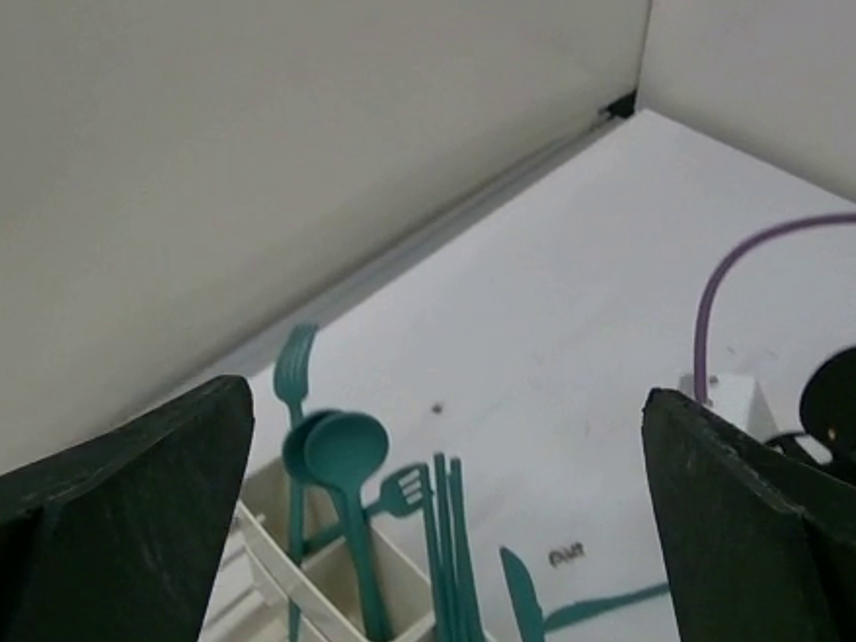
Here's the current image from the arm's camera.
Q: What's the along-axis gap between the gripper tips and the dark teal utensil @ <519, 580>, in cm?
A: Close to 3.8cm.
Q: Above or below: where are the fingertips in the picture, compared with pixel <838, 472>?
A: The fingertips appear above pixel <838, 472> in the picture.
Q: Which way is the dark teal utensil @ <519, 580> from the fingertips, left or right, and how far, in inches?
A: Should be 1.0in to the right.
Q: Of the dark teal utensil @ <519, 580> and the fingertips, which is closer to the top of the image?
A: The fingertips are nearer the top of the image than the dark teal utensil @ <519, 580>.
